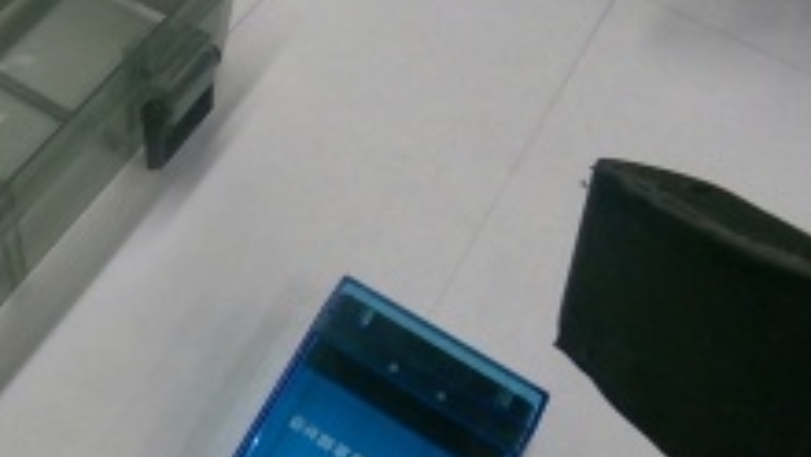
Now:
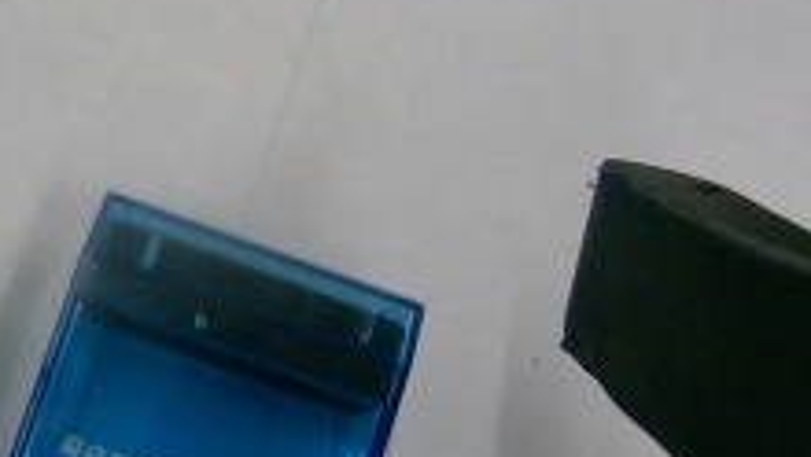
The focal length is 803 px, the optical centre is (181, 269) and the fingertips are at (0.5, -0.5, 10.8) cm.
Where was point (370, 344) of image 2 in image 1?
[508, 409]
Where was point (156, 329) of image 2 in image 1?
[363, 365]
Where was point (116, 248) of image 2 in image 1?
[346, 310]
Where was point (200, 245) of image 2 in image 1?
[400, 321]
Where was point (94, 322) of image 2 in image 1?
[322, 352]
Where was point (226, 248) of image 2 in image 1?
[417, 327]
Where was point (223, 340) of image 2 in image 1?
[407, 383]
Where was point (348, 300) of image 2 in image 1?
[495, 378]
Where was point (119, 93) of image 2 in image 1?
[350, 226]
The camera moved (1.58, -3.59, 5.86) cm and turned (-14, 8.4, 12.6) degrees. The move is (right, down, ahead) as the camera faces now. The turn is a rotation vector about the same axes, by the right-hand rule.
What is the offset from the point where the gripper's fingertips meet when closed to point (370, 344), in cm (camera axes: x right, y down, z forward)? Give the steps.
Same point in image 1: (508, 409)
Lens distortion: small
Without the rotation = (508, 409) rotated by (14, -8.4, -12.6) degrees = (378, 152)
Shift in y = 152 - 344 = -192 px
Pixels from centre = 152 - 269 = -117 px
Depth = (focal length * move down - pixels from centre * move ahead) / shift = (803 * (-3.59) - (-117) * 5.86) / (-192) = (-2882.77 - (-685.62)) / (-192) = -2197.15 / (-192) = 11.4 cm
Right of the camera = (x - centre x) * depth / focal length = (370 - 181) * 11.4 / 803 = 2.7 cm
Down from the camera = (y - centre y) * depth / focal length = (344 - 269) * 11.4 / 803 = 1.1 cm
From the fingertips = (right, down, depth) - fingertips = (2.7, 1.1, 11.4) - (0.5, -0.5, 10.8) = (2.2, 1.6, 0.6) cm
Would closing now pinch that exact spot? maybe
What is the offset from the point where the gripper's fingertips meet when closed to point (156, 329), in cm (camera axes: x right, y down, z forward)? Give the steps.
Same point in image 1: (363, 365)
Lens distortion: small
Without the rotation = (363, 365) rotated by (14, -8.4, -12.6) degrees = (238, 140)
Shift in y = 140 - 329 = -189 px
Pixels from centre = 140 - 269 = -129 px
Depth = (focal length * move down - pixels from centre * move ahead) / shift = (803 * (-3.59) - (-129) * 5.86) / (-189) = (-2882.77 - (-755.94)) / (-189) = -2126.83 / (-189) = 11.3 cm
Right of the camera = (x - centre x) * depth / focal length = (156 - 181) * 11.3 / 803 = -0.4 cm
Down from the camera = (y - centre y) * depth / focal length = (329 - 269) * 11.3 / 803 = 0.8 cm
From the fingertips = (right, down, depth) - fingertips = (-0.4, 0.8, 11.3) - (0.5, -0.5, 10.8) = (-0.9, 1.3, 0.5) cm
Would closing now pinch that exact spot? maybe
